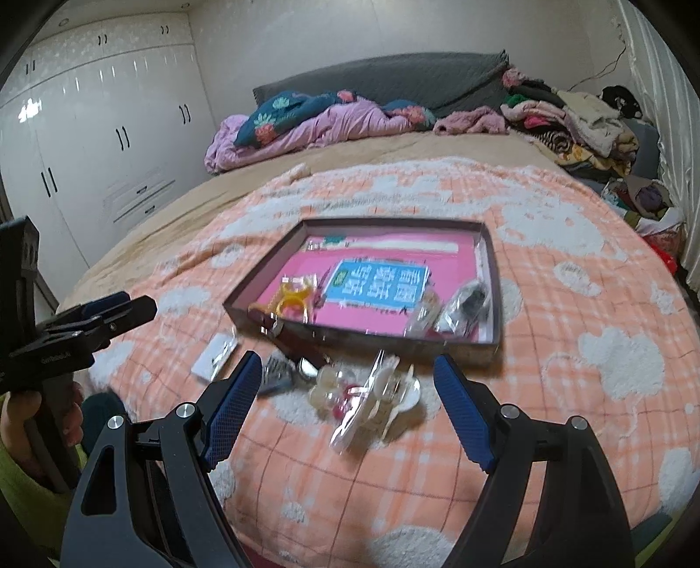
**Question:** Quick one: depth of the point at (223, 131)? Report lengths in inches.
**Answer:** 60 in

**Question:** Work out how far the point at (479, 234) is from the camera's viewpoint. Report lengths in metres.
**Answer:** 0.36 m

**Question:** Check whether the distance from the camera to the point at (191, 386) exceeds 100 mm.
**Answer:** yes

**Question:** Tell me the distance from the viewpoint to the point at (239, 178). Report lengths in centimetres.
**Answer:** 121 cm

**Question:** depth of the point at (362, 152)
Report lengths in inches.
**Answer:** 42 in

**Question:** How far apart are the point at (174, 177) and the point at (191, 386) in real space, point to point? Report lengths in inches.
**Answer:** 102 in

